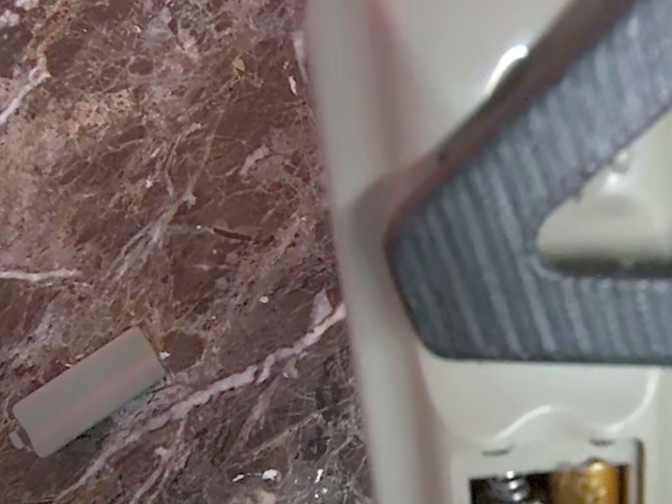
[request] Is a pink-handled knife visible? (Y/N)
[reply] N
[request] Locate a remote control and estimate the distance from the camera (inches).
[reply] (431, 74), 2.6 inches
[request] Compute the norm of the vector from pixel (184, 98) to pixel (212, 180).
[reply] approx. 1.5 inches
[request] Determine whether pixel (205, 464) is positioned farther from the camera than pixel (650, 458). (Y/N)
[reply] Y
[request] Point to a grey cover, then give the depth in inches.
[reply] (88, 393), 11.1 inches
